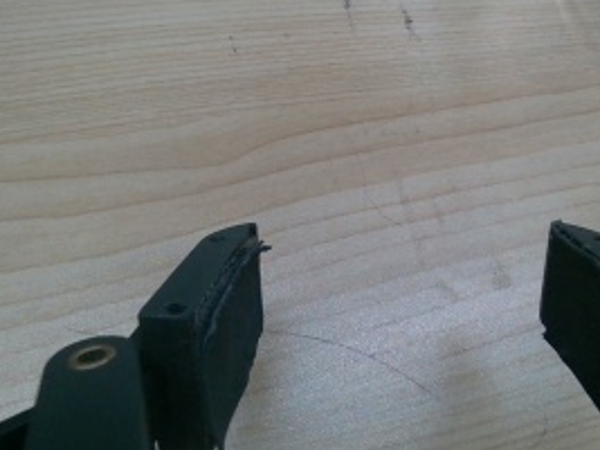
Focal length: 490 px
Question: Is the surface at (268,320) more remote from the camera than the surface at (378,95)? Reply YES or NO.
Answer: NO

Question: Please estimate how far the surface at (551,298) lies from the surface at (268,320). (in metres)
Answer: 0.067

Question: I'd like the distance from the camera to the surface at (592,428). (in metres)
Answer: 0.111

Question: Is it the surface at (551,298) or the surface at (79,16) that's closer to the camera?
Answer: surface at (551,298)

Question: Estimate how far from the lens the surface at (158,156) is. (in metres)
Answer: 0.147

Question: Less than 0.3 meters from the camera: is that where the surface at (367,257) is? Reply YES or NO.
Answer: YES

